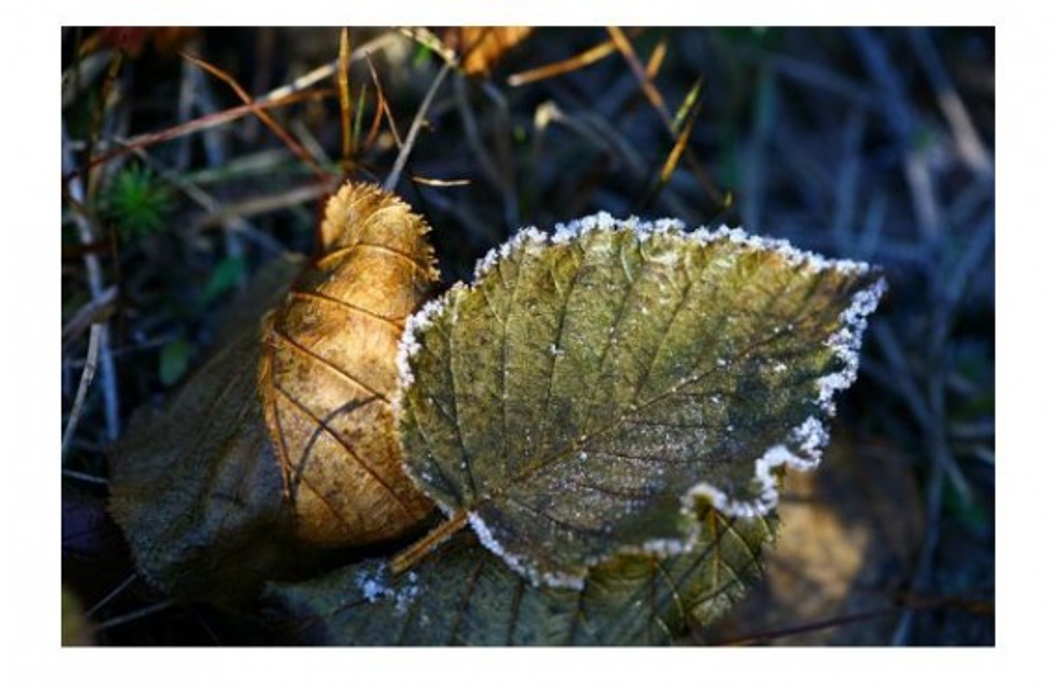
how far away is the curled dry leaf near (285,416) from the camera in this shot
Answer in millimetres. About 197 millimetres.
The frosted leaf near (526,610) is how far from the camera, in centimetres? Roughly 19.3 centimetres.
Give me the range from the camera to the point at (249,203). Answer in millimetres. Approximately 260 millimetres.
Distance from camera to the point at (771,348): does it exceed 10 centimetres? Yes
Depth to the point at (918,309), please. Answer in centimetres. I'd say 28.2 centimetres.
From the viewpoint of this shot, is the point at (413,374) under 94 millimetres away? No
